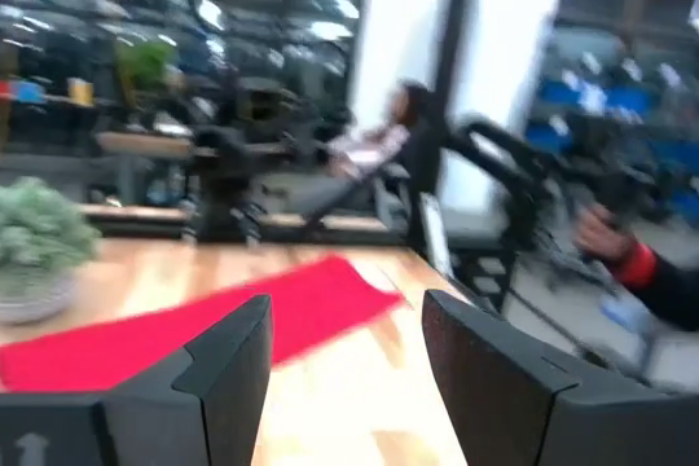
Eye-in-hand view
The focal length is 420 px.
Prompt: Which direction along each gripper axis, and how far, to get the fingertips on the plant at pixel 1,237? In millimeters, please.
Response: left by 289 mm, down by 74 mm and forward by 258 mm

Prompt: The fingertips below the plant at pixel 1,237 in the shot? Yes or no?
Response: yes

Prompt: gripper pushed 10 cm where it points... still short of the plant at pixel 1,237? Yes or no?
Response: yes

